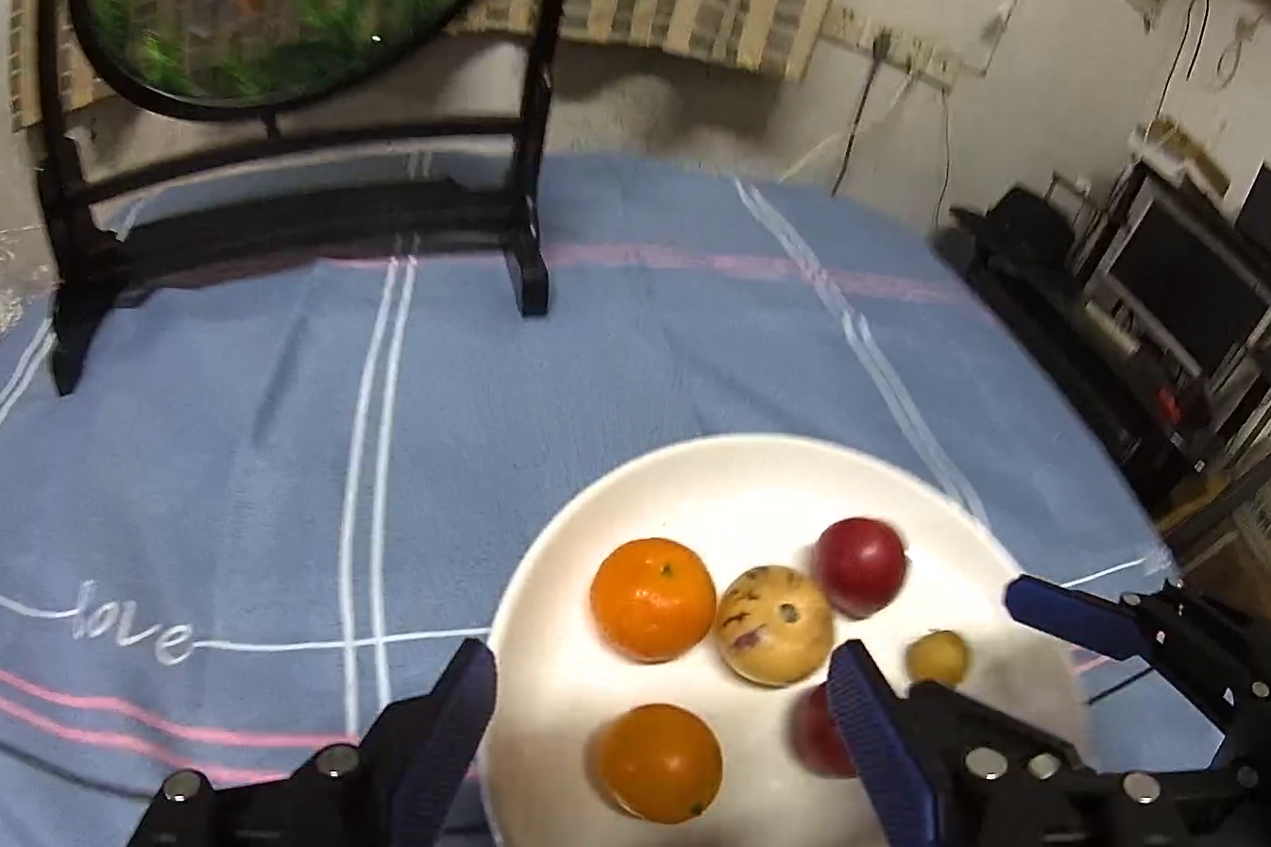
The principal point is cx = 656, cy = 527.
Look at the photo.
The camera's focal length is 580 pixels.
Q: Report the vector from the camera to the tangerine as three numbers in cm, with axes x right, y down, z forward.
A: (-0.2, 3.5, 19.2)
